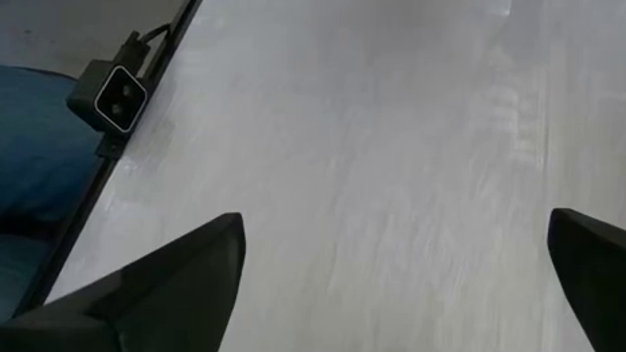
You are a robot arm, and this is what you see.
Prompt: Which is the more distant of the spot at [489, 153] and the spot at [10, 277]?
Response: The spot at [10, 277].

Prompt: What is the true 3D distance from the spot at [391, 140] to the spot at [10, 277]?
Response: Around 14.3 inches.

Prompt: How far off is the spot at [124, 102] from whoever took this picture?
Response: Around 14.6 inches.

Prompt: Is the spot at [157, 203] more distant from the camera than 33 inches? True or false?
Response: False.

Prompt: Tell me how far it is between the spot at [422, 140] and the spot at [489, 153].
Response: Around 2.1 inches.

Prompt: Depth to the spot at [607, 214], please.
Response: Around 11.8 inches.

